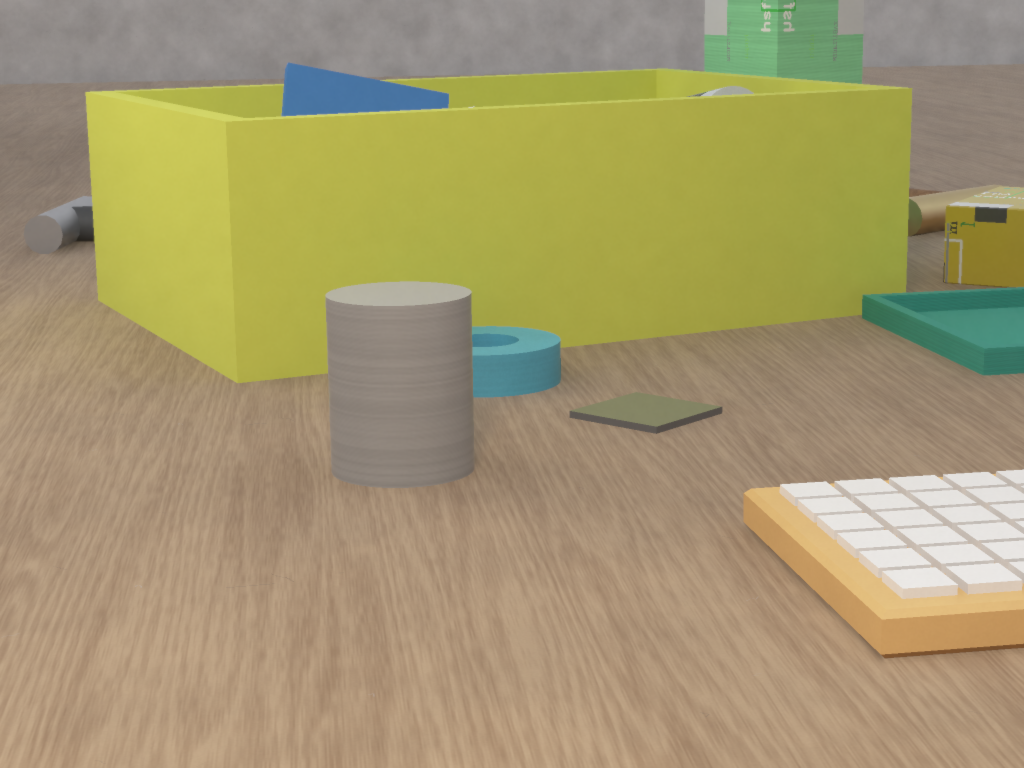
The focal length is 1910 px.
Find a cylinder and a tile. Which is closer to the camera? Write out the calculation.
Cylinder: pixel (400, 383), depth ≈ 68.9 cm
Tile: pixel (645, 412), depth ≈ 79.7 cm
Compare the depths: 68.9 < 79.7
Closer: cylinder
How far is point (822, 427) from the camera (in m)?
0.780
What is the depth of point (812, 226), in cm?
100.4
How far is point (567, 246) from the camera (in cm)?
94.2
